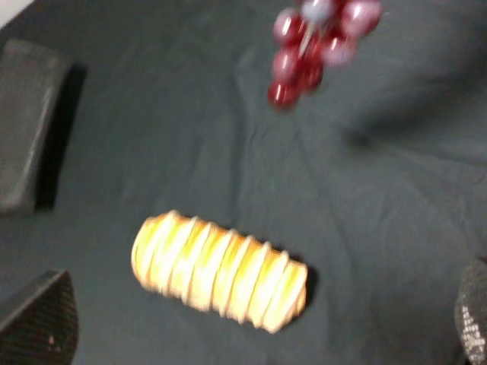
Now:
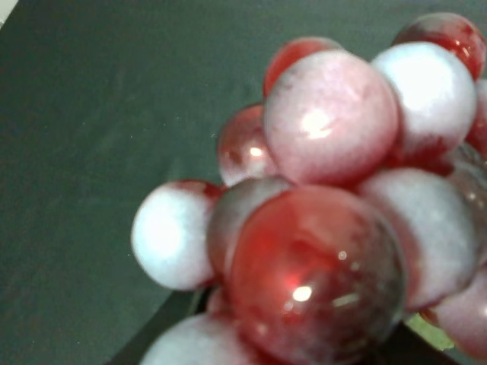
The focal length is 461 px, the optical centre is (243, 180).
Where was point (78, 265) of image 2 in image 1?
[156, 99]
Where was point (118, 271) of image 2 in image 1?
[185, 111]
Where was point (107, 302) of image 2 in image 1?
[172, 129]
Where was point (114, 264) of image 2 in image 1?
[184, 105]
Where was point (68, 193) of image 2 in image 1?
[160, 47]
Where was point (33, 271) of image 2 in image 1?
[120, 94]
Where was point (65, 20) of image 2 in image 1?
out of view
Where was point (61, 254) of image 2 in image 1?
[144, 88]
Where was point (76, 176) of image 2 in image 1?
[169, 37]
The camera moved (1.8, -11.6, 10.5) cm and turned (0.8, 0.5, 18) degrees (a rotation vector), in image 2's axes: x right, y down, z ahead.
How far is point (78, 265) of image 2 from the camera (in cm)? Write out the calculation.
Match in image 1: (156, 99)
Lens distortion: small
Without the rotation = (156, 99) rotated by (-0.8, -0.5, -18) degrees = (132, 137)
Parallax in y = 137 - 265 = -128 px
Pixels from centre = 137 - 180 = -43 px
Depth = (focal length · move down - pixels from centre · move ahead) / parallax = (461 · (-11.6) - (-43) · 10.5) / (-128) = (-5347.6 - (-451.5)) / (-128) = -4896.1 / (-128) = 38.3 cm
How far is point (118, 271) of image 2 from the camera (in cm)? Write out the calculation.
Match in image 1: (185, 111)
Lens distortion: small
Without the rotation = (185, 111) rotated by (-0.8, -0.5, -18) degrees = (164, 139)
Parallax in y = 139 - 271 = -132 px
Pixels from centre = 139 - 180 = -41 px
Depth = (focal length · move down - pixels from centre · move ahead) / parallax = (461 · (-11.6) - (-41) · 10.5) / (-132) = (-5347.6 - (-430.5)) / (-132) = -4917.1 / (-132) = 37.3 cm
